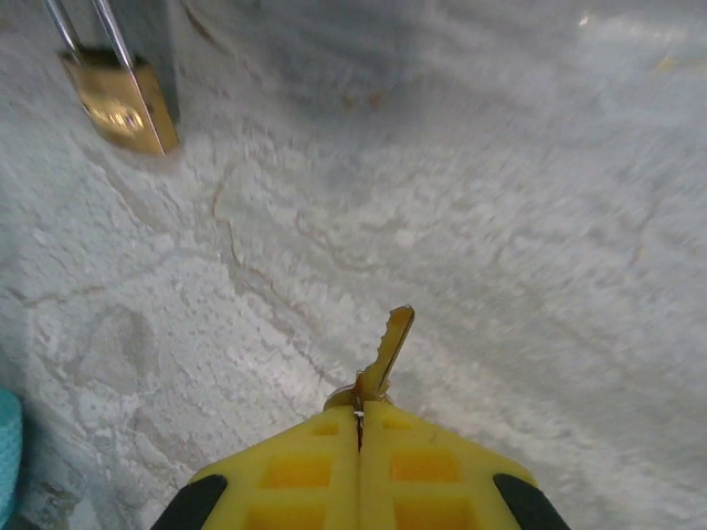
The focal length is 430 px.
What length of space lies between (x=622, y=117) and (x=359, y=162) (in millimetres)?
64

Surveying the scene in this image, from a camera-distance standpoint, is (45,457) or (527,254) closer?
(527,254)

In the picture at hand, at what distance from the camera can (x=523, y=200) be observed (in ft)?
0.344

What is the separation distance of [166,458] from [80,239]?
8.0cm

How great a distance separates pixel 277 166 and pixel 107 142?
0.217 ft

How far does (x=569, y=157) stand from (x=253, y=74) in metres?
0.091

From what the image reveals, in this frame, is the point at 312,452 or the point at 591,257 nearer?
the point at 312,452

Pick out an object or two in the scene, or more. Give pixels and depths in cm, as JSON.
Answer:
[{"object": "padlock", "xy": [116, 105], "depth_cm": 11.9}, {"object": "key", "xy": [387, 348], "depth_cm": 11.2}]

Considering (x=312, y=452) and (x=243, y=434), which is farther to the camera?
(x=243, y=434)

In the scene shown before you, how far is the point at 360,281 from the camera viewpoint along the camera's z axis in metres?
0.117

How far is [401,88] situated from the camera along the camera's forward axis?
0.115m

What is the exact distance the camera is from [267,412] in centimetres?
12.4

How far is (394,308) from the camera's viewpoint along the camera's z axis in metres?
0.114

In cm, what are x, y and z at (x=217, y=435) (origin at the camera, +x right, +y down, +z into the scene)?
(-4.2, 5.1, 12.9)

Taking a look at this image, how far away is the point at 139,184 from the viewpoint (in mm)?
141

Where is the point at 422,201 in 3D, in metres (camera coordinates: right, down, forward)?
(0.018, -0.017, 0.112)

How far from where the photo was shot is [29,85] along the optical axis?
157 mm

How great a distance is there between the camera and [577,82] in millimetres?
102
